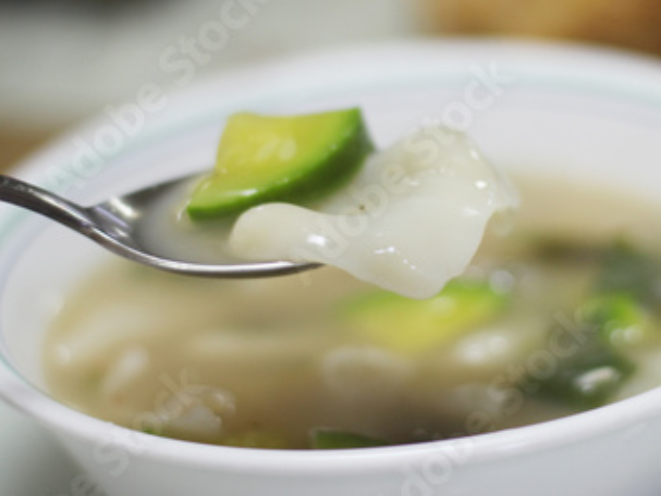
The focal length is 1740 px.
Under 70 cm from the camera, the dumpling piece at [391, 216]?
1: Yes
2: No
1: Yes
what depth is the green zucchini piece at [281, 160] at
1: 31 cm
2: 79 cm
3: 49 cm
1: 31 cm
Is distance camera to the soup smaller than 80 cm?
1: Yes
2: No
1: Yes
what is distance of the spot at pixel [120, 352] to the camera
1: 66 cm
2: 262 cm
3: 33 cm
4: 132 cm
3: 33 cm
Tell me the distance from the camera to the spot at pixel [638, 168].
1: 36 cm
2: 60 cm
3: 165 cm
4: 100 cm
1: 36 cm
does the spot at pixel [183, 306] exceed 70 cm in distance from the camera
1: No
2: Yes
1: No
